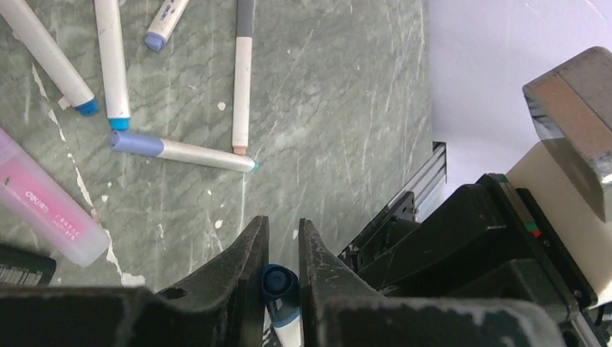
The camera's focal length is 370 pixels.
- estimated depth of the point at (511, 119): 672 mm
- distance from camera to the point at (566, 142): 109 mm
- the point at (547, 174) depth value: 145 mm
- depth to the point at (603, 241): 125 mm
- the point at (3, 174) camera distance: 170 mm
